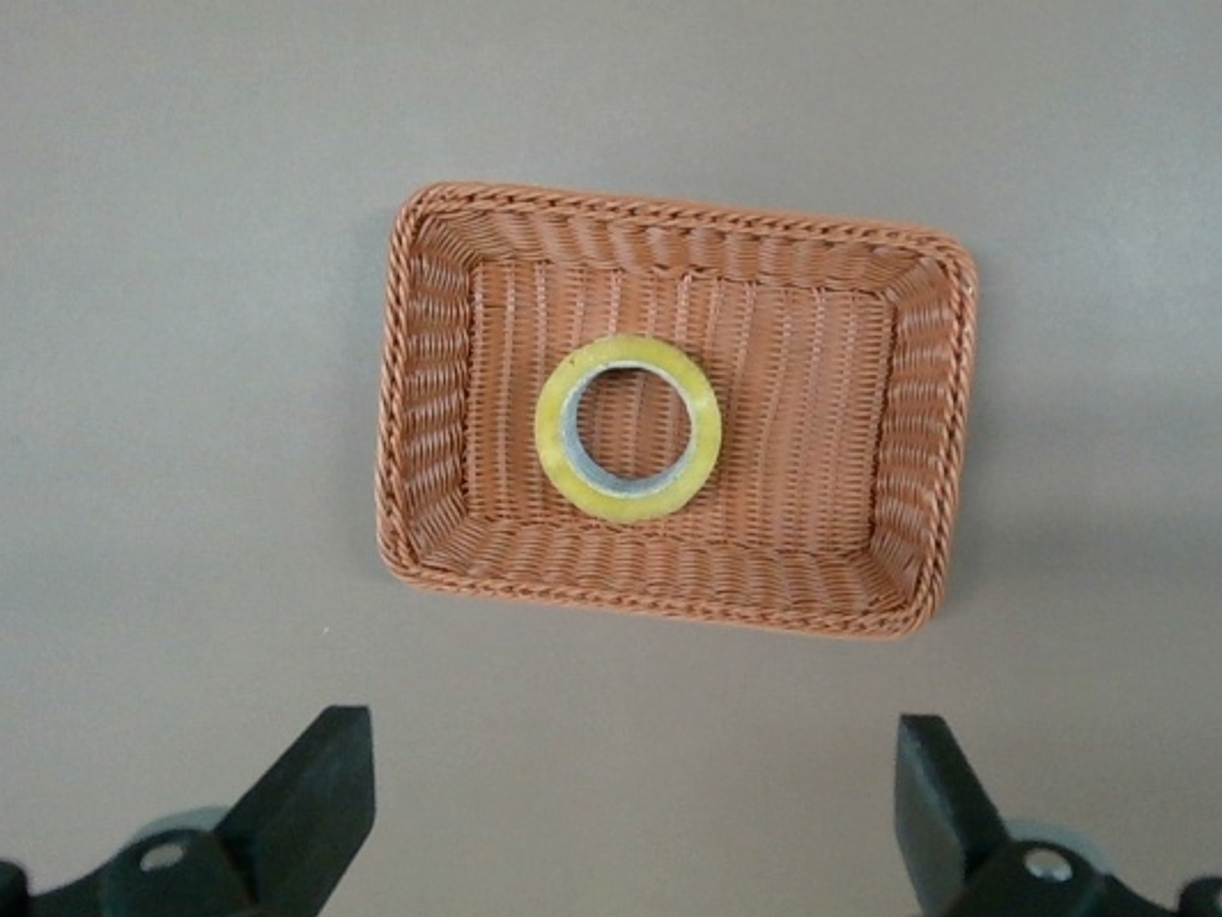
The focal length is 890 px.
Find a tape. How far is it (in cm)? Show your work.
Location: (630, 428)
Edges: (536, 429), (720, 429)
Size in pixels = 720 − 536 = 184 px
Physical size ≈ 11.1 cm
Distance from the camera = focal length × physical size / size in pixels = 890 × 11.1 / 184 = 53.7 cm
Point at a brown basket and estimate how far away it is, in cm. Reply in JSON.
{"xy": [423, 419], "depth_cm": 55.4}
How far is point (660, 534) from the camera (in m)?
0.59
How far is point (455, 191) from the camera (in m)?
0.52
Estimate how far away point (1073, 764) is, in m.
0.60
